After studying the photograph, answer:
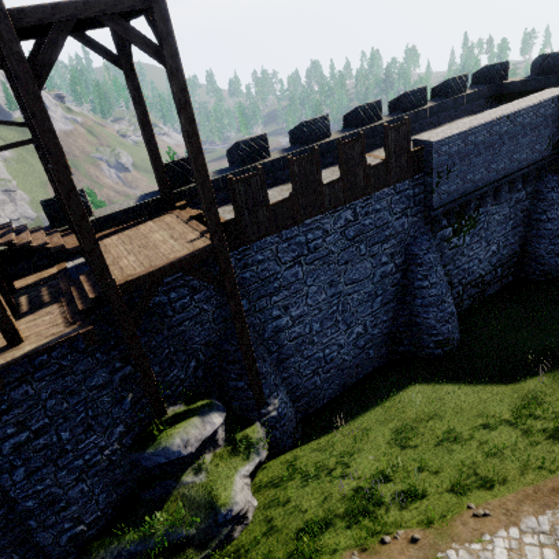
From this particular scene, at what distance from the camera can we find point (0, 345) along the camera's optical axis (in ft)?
34.2

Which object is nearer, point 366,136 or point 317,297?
point 317,297

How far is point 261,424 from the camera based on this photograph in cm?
1481

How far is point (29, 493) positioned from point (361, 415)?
422 inches

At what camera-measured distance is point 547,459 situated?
41.7 ft

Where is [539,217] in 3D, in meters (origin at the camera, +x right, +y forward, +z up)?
(12.42, 20.87, 3.01)

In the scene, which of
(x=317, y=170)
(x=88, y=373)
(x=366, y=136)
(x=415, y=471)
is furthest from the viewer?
(x=366, y=136)

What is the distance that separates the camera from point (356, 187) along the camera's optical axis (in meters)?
15.0

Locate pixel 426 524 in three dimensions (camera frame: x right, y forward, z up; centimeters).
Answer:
(379, 1143, -626)

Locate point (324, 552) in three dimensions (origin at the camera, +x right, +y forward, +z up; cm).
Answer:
(111, 1105, -675)

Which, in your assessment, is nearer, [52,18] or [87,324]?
[52,18]

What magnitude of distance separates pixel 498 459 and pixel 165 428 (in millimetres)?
9739

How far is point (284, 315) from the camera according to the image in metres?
15.4

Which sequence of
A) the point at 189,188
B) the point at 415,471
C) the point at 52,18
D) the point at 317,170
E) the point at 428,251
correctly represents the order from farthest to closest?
the point at 428,251 → the point at 189,188 → the point at 317,170 → the point at 415,471 → the point at 52,18

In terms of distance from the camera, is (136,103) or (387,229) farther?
(387,229)

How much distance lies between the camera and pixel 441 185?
54.4 ft

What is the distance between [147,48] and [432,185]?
11244 millimetres

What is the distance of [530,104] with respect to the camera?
1765 centimetres

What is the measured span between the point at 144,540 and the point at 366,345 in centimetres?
1060

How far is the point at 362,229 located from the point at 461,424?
7460 millimetres

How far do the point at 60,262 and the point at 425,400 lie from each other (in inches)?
540

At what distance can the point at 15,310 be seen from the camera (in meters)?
11.5

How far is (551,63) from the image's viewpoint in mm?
21662
